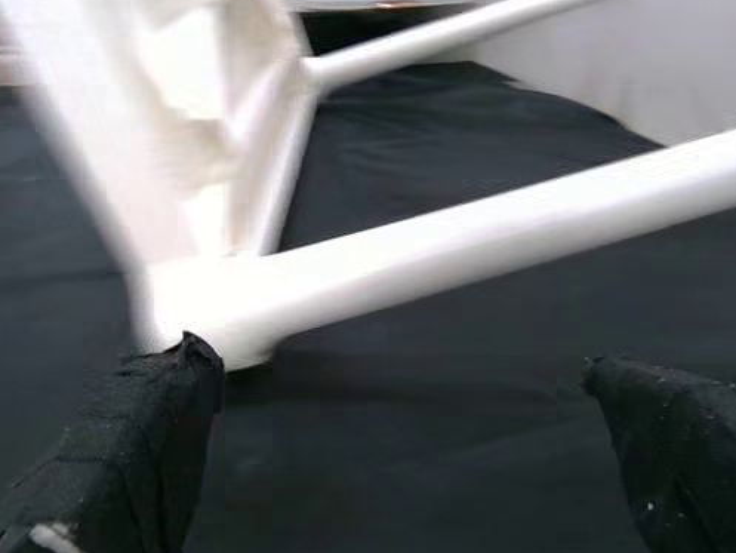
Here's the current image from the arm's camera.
Question: the camera and point (x=282, y=439) more than 15 cm apart?
Answer: yep

Question: Checking: how far is point (x=17, y=509) from my camera right now (cm)? Round it.
Answer: 6

Question: Estimate the depth separation of point (x=273, y=476) relative to point (x=194, y=415). Report lengths in cm. Round it.
Answer: 14

Question: Which of the two, point (x=202, y=374) or point (x=357, y=485), is further from the camera?
Answer: point (x=357, y=485)

